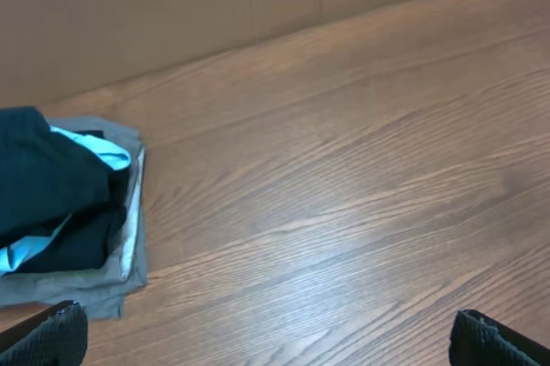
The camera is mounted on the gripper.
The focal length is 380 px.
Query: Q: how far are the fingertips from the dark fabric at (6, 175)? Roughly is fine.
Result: 44 cm
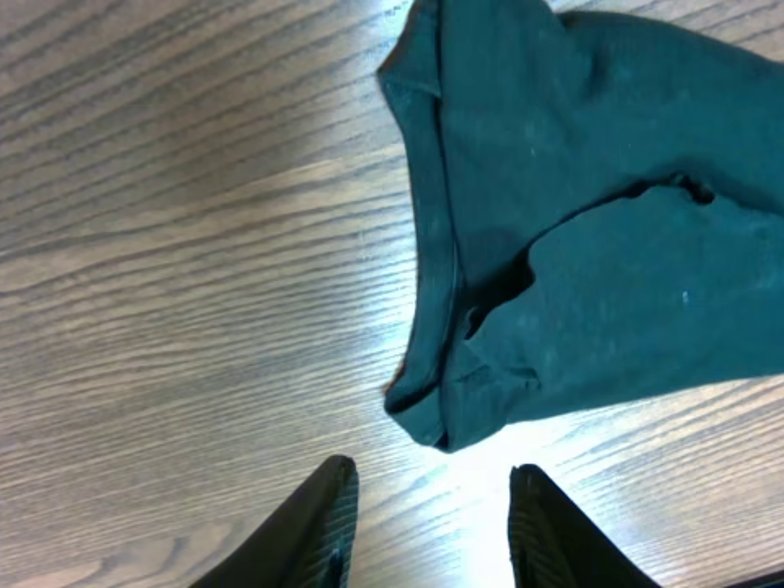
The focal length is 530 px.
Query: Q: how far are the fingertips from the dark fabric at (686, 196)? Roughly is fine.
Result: 16 cm
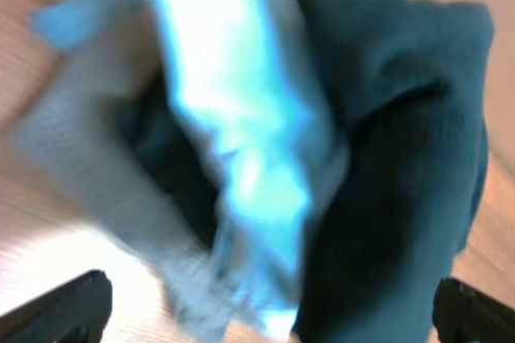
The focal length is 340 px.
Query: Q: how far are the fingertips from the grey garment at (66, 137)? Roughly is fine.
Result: 16 cm
